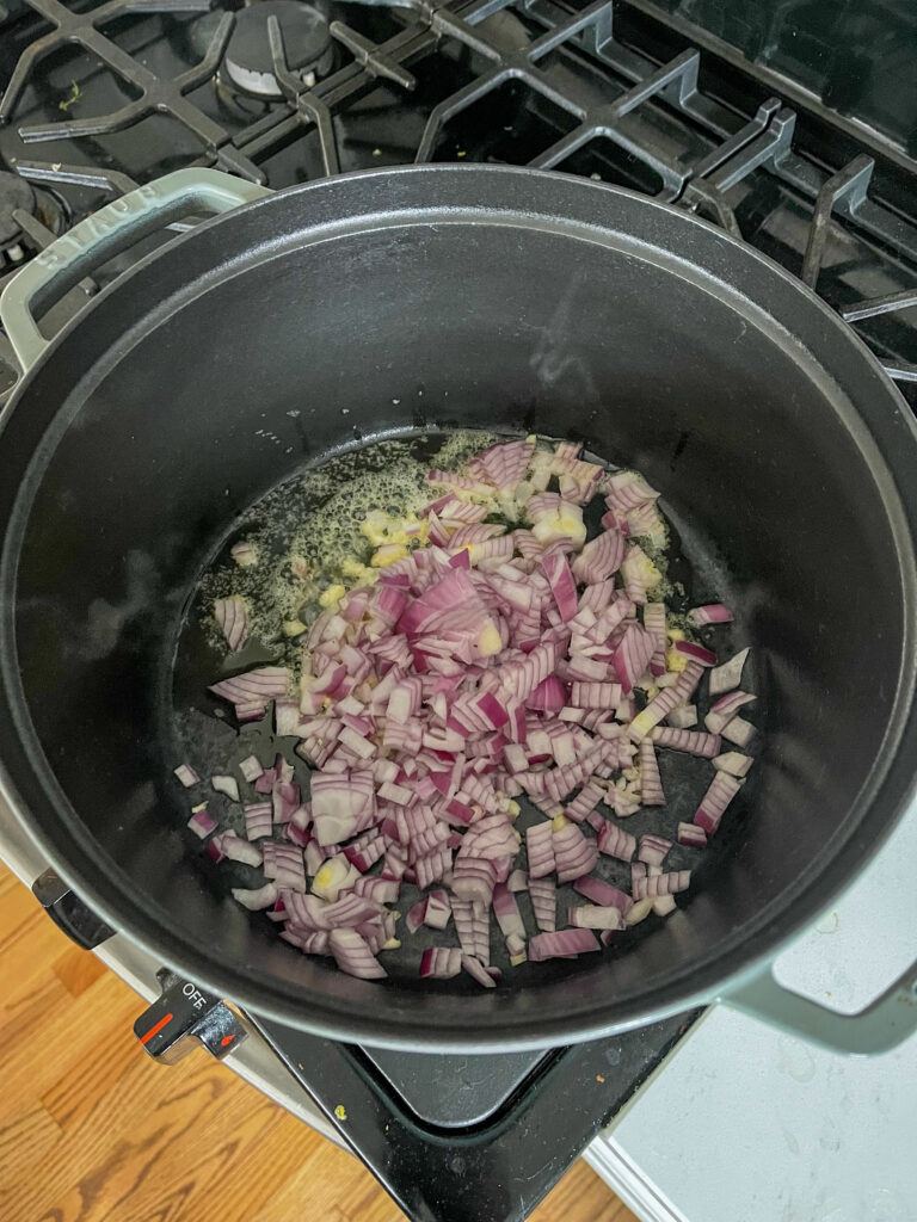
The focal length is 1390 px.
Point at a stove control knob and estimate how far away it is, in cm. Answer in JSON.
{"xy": [188, 1022], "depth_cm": 52.0}
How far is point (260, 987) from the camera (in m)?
0.460
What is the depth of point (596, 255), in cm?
59.0
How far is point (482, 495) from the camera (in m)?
0.687
